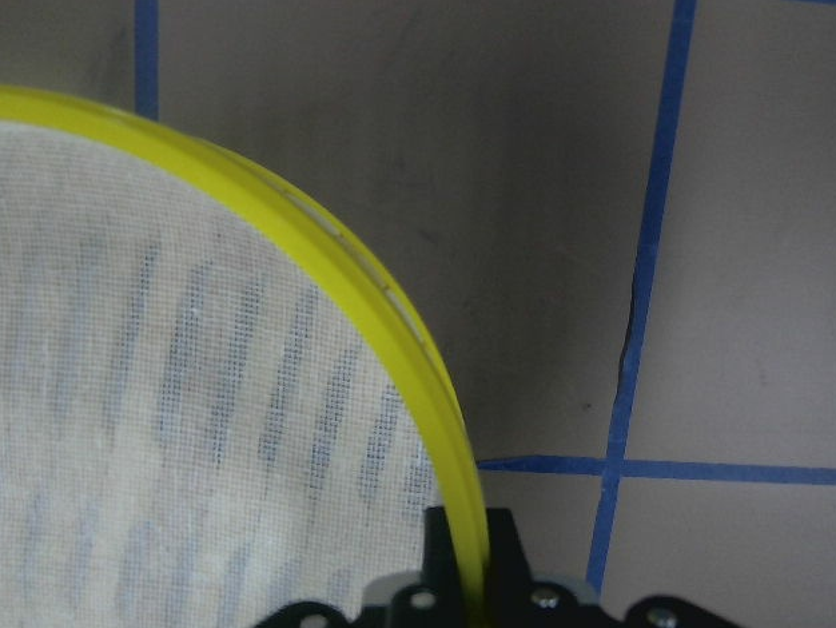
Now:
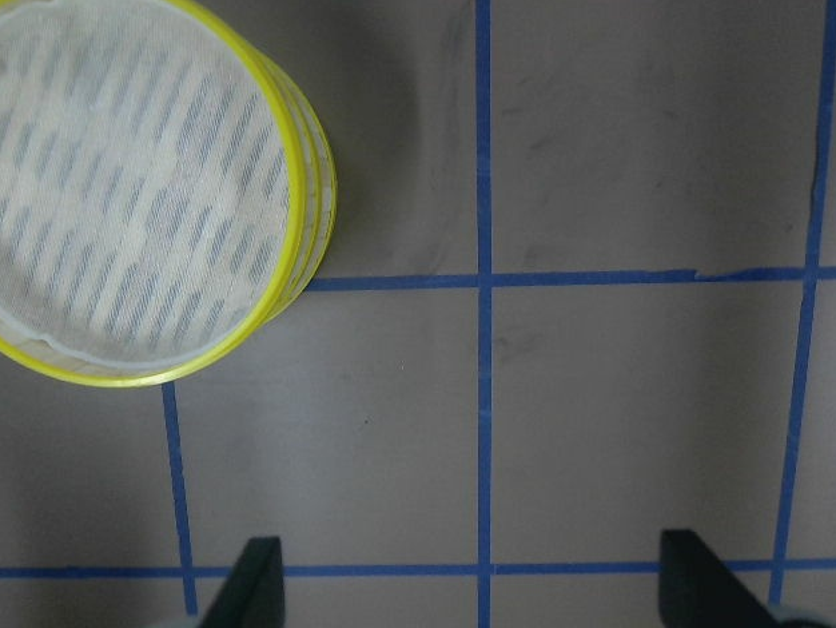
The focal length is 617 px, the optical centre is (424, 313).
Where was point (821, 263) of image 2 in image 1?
[628, 456]
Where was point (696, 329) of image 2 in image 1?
hidden
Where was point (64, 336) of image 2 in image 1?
out of view
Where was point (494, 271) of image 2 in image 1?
hidden
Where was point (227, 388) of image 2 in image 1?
out of view
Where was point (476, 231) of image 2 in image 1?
hidden
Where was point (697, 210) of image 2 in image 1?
[462, 372]
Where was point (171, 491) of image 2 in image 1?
out of view
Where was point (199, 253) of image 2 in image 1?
out of view
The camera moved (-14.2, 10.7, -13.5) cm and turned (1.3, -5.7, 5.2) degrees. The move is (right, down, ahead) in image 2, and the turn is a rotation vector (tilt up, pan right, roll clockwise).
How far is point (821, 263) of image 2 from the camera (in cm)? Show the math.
Match in image 1: (628, 456)
Lens distortion: small
Corrected for the turn = (628, 456) rotated by (-1.3, 5.7, -5.2) degrees = (713, 454)
Shift in y = 454 - 263 = 191 px
Pixels from centre = 454 - 313 = 141 px
Depth = (focal length * move down - pixels from centre * move ahead) / shift = (617 * 10.7 - 141 * (-13.5)) / 191 = (6601.9 - (-1903.5)) / 191 = 8505.4 / 191 = 44.5 cm
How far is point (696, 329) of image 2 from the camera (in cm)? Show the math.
Match in image 1: hidden, so can't triangulate
Estimated depth ≈ 45.7 cm
